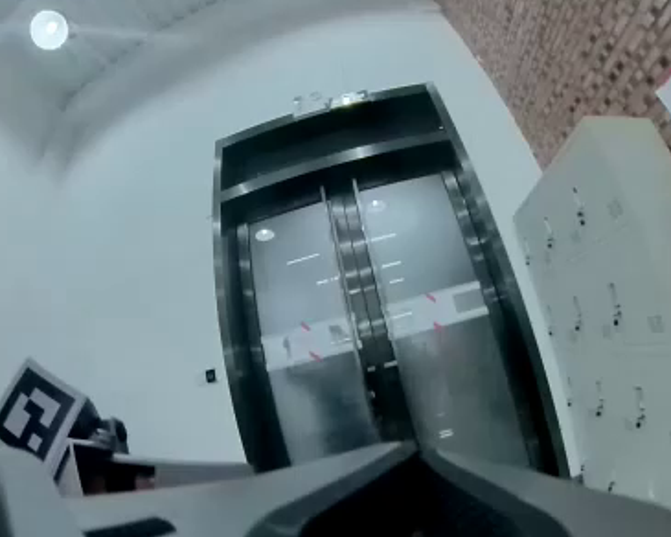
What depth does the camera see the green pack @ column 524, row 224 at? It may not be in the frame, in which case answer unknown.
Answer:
unknown
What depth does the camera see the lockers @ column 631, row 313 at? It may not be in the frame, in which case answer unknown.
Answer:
about 0.64 meters
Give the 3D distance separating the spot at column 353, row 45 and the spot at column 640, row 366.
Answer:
about 3.68 meters
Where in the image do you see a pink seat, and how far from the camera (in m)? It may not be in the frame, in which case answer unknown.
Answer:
unknown
